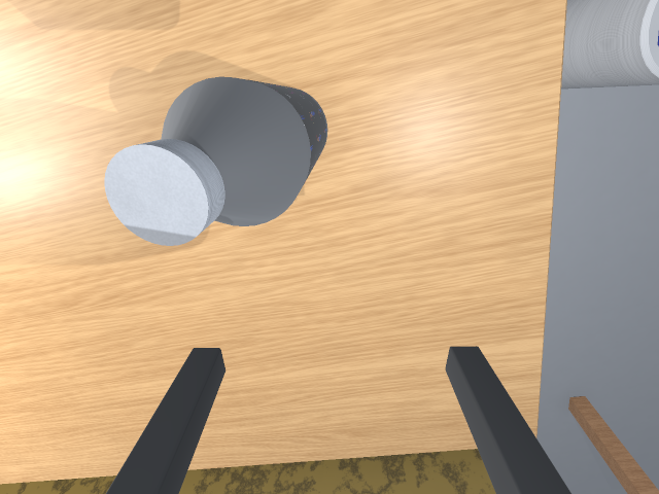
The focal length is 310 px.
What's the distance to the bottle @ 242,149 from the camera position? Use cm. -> Depth: 11.3 cm.
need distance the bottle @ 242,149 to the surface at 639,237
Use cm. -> Estimated: 141.7 cm.
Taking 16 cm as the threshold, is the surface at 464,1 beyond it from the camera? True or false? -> True.
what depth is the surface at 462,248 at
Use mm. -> I'd say 317 mm.
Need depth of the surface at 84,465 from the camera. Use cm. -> The depth is 54.5 cm.
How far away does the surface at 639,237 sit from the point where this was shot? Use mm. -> I'd estimate 1036 mm.
